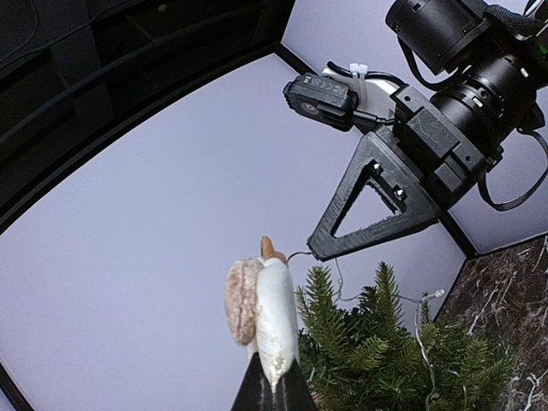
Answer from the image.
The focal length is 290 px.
- the surface at (178, 366) → the surface at (220, 170) length: 47 cm
- the surface at (357, 248) camera distance: 17 cm
- depth gap the surface at (28, 122) vs the surface at (178, 366): 91 cm
- the surface at (431, 262) distance to camera: 78 cm
